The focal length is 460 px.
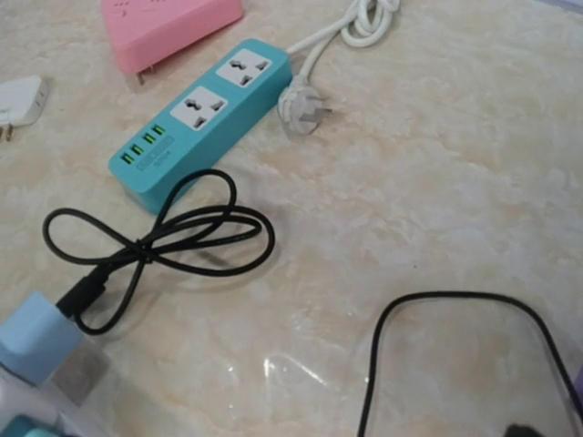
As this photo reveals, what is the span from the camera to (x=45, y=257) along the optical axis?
32.9 centimetres

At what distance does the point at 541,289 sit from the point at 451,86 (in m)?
0.175

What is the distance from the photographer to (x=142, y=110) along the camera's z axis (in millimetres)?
388

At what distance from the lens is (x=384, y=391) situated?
0.249 metres

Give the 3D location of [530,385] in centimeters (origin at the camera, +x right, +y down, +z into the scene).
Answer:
(13.8, 9.4, 23.6)

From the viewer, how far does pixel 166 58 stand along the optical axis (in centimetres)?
41.9

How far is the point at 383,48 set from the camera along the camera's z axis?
15.02 inches

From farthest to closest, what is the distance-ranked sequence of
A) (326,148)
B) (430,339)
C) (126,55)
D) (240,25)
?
(240,25), (126,55), (326,148), (430,339)

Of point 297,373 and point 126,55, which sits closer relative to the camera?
point 297,373

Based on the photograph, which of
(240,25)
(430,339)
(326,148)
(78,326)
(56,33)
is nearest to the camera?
(430,339)

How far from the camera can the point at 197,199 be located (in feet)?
1.090

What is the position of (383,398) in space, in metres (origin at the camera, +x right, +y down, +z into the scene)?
(0.054, 0.100, 0.247)

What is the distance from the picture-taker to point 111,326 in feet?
0.921

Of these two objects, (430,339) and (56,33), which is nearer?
(430,339)

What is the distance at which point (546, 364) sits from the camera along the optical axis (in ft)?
0.787

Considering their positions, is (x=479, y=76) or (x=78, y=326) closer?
(x=78, y=326)

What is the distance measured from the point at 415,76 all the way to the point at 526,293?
194 mm

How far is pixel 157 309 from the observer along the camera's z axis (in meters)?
0.295

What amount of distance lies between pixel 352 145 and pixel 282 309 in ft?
0.431

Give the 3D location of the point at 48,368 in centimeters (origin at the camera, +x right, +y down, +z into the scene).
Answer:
(-13.7, 8.6, 24.3)

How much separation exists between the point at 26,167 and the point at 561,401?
441 millimetres

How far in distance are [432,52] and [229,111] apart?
182 millimetres

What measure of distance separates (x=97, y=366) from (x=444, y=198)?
0.254m
